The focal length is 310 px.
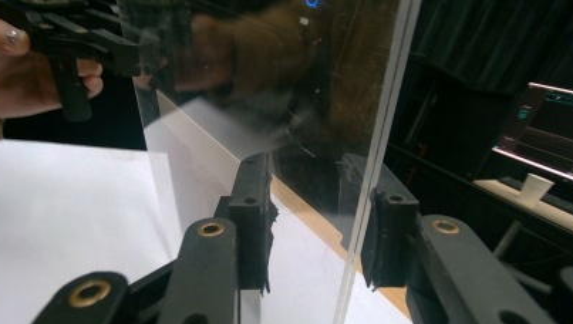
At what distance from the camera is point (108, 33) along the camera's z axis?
21.8 centimetres

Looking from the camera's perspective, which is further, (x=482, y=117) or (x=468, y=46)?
(x=468, y=46)

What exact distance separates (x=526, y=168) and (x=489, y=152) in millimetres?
148

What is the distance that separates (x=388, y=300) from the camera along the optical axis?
19.52 inches

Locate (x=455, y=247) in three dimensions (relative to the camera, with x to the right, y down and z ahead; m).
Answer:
(0.034, 0.017, 0.063)

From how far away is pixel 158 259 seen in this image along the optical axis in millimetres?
380

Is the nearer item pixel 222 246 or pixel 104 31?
pixel 222 246

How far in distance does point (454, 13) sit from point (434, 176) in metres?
1.27

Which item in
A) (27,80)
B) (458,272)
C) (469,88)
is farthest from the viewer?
(469,88)

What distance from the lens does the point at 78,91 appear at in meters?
0.29

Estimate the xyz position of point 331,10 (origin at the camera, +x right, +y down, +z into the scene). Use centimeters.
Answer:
(1.1, -3.8, 7.8)

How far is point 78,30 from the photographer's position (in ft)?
0.71

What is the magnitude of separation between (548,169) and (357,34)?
1.58 metres

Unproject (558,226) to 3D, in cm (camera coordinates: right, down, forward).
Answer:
(79.1, 18.9, 91.2)

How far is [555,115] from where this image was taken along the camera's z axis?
1241mm

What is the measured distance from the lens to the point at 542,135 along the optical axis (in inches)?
50.10

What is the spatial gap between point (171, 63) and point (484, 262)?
0.19m

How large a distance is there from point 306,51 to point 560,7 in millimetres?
2486

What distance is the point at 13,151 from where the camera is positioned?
48.1cm

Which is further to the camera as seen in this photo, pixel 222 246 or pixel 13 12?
pixel 13 12

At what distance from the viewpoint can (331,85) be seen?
83 millimetres

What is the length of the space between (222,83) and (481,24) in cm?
221.0

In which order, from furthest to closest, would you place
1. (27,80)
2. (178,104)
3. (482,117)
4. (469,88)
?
(469,88) > (482,117) > (27,80) > (178,104)
